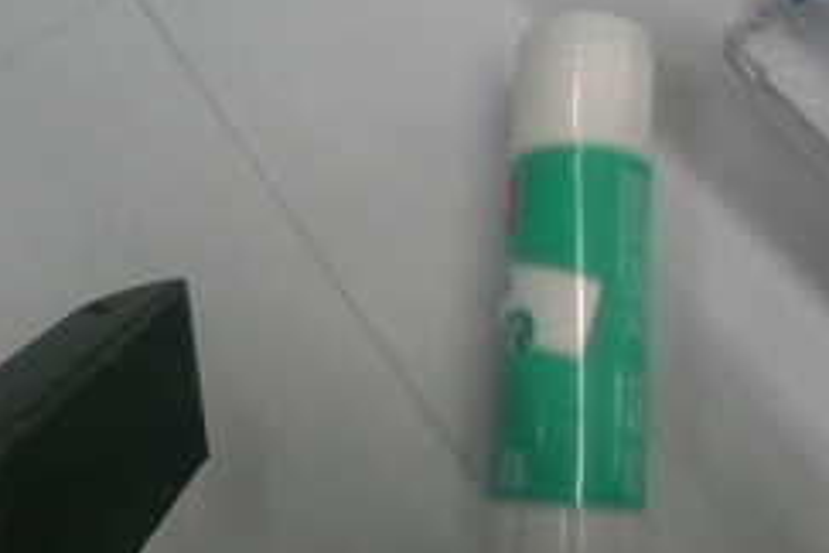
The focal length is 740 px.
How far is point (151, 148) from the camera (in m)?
0.155
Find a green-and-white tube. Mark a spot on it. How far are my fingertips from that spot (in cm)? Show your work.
Where the fingertips would meet: pixel (548, 305), depth ≈ 11.2 cm
Green-and-white tube: pixel (568, 452), depth ≈ 10.8 cm
Ahead = object depth − fingertip depth = 10.8 − 11.2 = -0.4 cm
Right of the fingertips ≈ 0.3 cm
Down from the fingertips ≈ 2.1 cm
Distance = √(ahead² + right² + down²) = √((-0.4)² + 0.3² + 2.1²) = 2.2 cm
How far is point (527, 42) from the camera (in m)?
0.131
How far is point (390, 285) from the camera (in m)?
0.143
